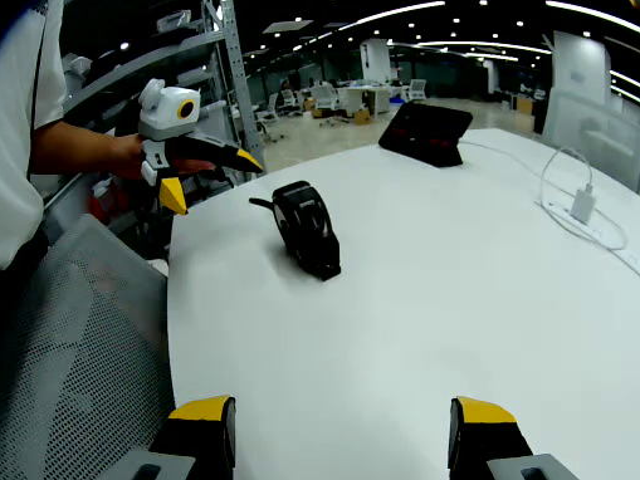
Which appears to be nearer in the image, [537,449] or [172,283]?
[537,449]

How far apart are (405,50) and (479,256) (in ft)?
19.745

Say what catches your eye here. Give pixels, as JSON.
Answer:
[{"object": "open office", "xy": [352, 88]}]

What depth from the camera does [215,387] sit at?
7.40 inches

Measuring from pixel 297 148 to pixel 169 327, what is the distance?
10.420ft

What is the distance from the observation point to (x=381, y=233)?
0.328m

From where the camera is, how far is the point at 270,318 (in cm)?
24.3

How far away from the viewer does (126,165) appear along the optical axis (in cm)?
28.9

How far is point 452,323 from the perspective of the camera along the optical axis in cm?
20.4

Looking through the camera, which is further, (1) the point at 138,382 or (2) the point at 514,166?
(2) the point at 514,166

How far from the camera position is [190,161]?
1.105 feet

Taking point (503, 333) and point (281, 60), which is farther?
point (281, 60)

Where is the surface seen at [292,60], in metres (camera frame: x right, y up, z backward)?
(-0.681, 3.913, -4.825)

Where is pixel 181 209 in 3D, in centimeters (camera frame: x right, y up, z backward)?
(-15.6, 3.8, -27.1)

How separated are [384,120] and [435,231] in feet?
13.528

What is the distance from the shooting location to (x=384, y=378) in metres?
0.176

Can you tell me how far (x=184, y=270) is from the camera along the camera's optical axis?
335 millimetres

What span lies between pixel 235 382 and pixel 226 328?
6.2cm
